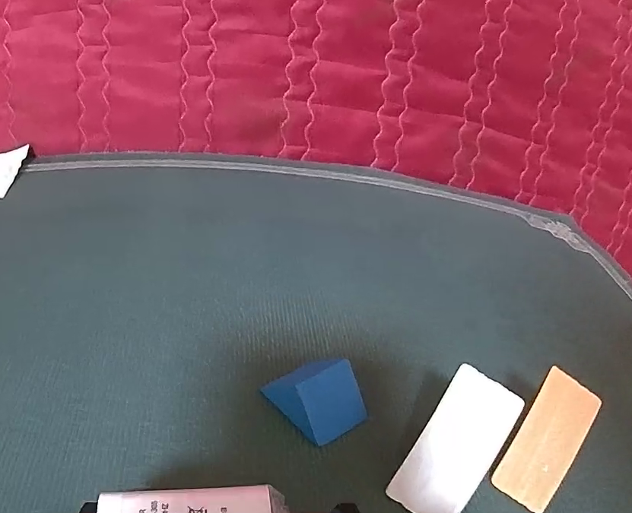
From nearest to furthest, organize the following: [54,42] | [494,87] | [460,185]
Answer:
1. [54,42]
2. [494,87]
3. [460,185]

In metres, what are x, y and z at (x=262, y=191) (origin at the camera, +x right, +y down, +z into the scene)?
(-0.043, -0.056, 0.392)

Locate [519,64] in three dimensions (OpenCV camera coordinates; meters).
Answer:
(0.242, -0.238, 0.483)

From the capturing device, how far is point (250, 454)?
0.163 metres

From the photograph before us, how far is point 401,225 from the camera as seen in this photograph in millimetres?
388

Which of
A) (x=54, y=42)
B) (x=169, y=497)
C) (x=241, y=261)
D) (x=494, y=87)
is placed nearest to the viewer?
(x=169, y=497)

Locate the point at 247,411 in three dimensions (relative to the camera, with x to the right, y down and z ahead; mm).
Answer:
(-27, 63, 181)

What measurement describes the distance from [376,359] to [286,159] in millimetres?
299

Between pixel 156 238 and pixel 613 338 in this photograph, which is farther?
pixel 613 338

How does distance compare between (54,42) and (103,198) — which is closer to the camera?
(103,198)

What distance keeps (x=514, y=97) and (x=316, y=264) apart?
373 mm

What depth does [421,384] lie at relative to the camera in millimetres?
220

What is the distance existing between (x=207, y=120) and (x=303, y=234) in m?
0.194

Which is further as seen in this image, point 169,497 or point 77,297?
point 77,297

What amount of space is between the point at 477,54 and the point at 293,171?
25.4cm

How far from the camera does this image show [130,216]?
32.0 centimetres

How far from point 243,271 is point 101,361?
0.108 meters

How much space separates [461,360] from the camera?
244 mm

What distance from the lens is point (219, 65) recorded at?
1.414 ft

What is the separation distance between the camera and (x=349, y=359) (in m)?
0.225

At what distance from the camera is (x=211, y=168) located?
1.394 ft

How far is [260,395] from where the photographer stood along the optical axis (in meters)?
0.191

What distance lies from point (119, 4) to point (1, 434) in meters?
0.401
